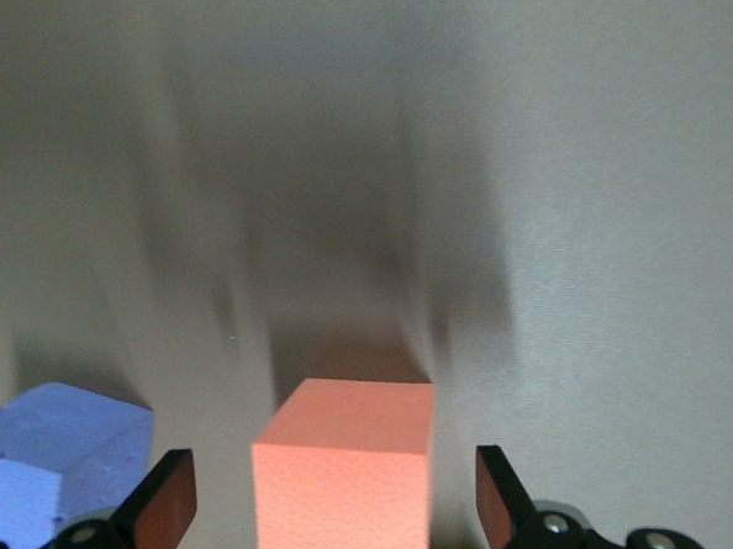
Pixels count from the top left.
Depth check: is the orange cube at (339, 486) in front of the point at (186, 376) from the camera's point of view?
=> yep
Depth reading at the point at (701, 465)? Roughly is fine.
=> 194mm
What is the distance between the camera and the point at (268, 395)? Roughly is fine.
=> 221mm
